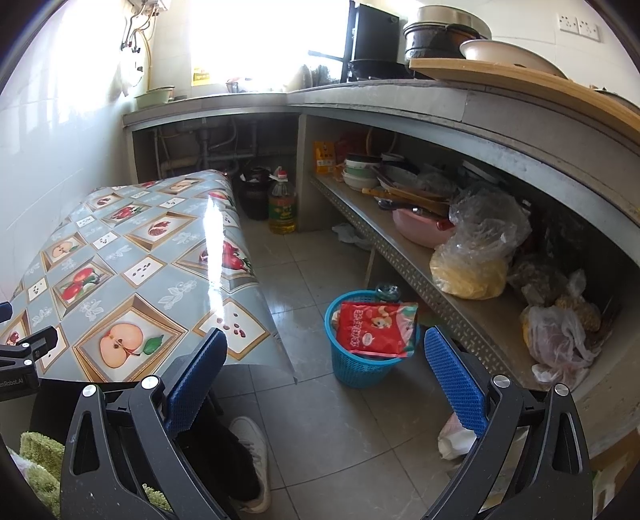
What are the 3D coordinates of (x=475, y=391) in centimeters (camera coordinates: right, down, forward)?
(4.8, 4.1, 6.1)

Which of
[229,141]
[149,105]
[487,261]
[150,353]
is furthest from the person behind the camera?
[229,141]

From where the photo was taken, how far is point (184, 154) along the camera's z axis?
1.428 m

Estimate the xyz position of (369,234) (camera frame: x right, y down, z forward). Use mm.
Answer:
(129, -87, 739)

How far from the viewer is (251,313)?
27.2 cm

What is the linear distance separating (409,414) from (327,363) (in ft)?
0.994

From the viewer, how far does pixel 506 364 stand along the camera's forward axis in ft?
1.101

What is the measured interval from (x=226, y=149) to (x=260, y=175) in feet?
1.222

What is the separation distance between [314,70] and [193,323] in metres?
1.697

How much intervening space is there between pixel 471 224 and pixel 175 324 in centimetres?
50.2

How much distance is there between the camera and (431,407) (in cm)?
60.1

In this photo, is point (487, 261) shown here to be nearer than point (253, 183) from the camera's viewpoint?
Yes

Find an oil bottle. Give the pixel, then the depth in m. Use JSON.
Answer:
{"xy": [282, 204], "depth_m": 1.247}

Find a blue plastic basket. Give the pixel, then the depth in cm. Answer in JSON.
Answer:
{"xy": [356, 366], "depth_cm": 55.8}

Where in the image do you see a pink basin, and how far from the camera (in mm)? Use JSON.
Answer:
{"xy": [420, 232], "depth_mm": 604}

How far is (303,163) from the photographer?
1141mm

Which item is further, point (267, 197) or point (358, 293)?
point (267, 197)

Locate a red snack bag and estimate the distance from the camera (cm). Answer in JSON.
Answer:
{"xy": [376, 328], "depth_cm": 57.8}

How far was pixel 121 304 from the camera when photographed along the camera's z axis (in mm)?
243

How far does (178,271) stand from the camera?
1.005ft

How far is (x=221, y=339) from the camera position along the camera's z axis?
0.102 metres
